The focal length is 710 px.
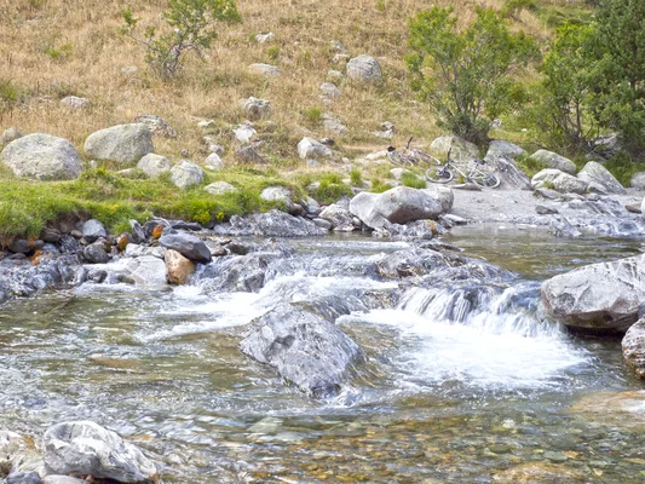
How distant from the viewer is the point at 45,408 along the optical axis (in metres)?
6.11

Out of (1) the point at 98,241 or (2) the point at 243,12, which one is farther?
(2) the point at 243,12

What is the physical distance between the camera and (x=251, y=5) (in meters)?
43.7

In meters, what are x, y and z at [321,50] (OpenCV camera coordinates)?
(-0.07, -10.44, 38.63)

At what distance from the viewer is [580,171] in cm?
2671

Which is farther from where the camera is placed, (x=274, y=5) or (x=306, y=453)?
(x=274, y=5)

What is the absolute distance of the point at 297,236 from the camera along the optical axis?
54.9 feet

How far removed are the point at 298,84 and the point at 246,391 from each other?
1088 inches

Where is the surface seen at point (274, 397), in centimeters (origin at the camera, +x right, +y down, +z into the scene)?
(-45, 145, 663)

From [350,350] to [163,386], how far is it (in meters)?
1.98

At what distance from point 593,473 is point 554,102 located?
25.2 m

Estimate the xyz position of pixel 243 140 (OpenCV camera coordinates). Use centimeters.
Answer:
(-276, -355, 2494)

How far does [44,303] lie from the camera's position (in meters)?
10.7

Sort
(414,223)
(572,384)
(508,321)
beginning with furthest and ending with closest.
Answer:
(414,223)
(508,321)
(572,384)

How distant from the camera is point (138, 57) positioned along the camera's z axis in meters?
33.3

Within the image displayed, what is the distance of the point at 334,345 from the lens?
7.47 m

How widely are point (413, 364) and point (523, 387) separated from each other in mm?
1272

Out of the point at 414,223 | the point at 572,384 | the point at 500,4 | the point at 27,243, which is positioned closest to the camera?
the point at 572,384

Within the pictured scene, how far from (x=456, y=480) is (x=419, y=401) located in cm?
175

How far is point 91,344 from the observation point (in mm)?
8415

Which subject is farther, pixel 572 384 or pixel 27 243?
pixel 27 243

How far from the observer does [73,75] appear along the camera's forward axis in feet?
98.5

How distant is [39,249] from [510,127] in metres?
22.2
